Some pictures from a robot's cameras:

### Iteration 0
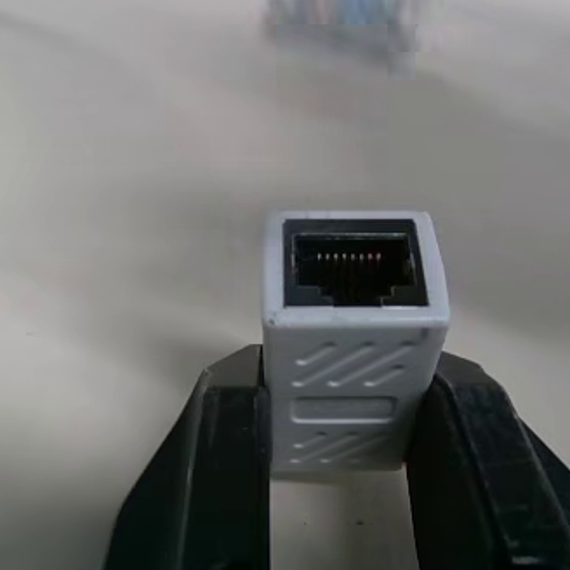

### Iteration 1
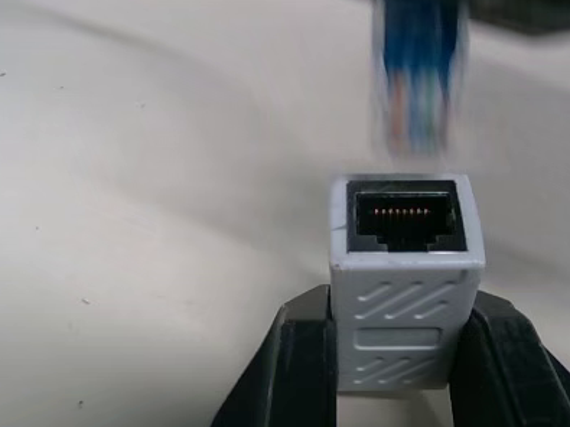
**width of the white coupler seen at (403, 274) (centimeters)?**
2.1

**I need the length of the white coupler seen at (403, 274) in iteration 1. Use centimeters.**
3.6

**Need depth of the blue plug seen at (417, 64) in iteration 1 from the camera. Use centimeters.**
7.4

